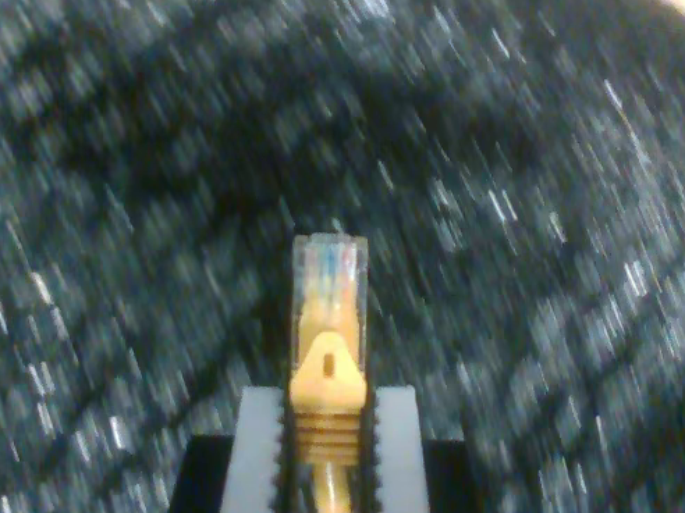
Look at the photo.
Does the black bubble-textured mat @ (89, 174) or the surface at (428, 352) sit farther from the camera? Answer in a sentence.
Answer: Comparing the black bubble-textured mat @ (89, 174) with the surface at (428, 352), the object at greater depth is the surface at (428, 352).
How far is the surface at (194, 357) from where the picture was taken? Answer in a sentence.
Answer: Relative to the camera, the surface at (194, 357) sits at a depth of 15.9 cm.
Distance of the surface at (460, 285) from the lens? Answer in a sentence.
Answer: The camera is separated from the surface at (460, 285) by 16.6 cm.
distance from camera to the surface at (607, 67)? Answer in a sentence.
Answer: The surface at (607, 67) appears at a camera distance of 15.8 cm.
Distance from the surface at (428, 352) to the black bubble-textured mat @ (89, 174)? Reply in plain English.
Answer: Straight-line distance, the black bubble-textured mat @ (89, 174) to the surface at (428, 352): 7.3 cm.
